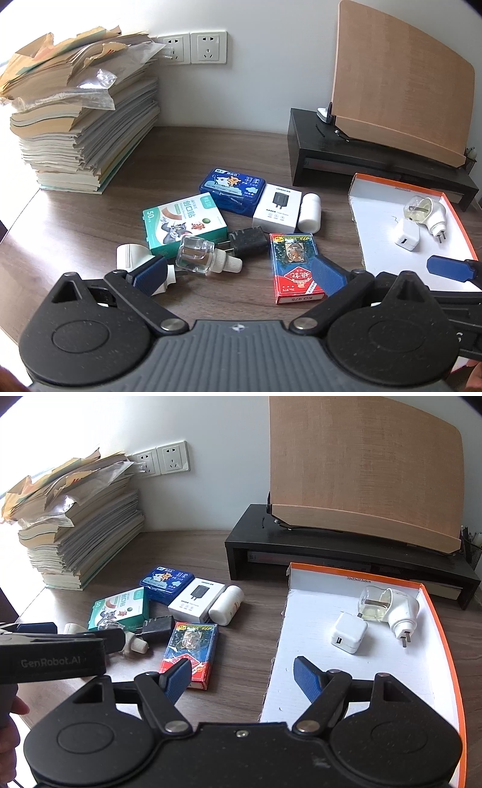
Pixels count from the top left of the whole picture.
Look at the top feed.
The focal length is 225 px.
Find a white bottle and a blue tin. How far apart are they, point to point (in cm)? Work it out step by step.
White bottle: pixel (309, 213), depth ≈ 29.7 cm
Blue tin: pixel (232, 187), depth ≈ 32.4 cm
Gap in the image plane ≈ 11.1 cm
Depth gap = 32.4 − 29.7 = 2.7 cm
Straight-line distance = √(gap in the image plane² + depth gap²) = √(11.1² + 2.7²) = 11.4 cm
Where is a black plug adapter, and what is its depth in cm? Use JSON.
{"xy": [248, 243], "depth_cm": 26.9}
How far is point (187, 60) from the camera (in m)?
0.433
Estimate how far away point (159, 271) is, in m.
0.118
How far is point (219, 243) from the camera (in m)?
0.278
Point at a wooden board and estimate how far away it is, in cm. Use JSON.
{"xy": [400, 78], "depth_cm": 29.3}
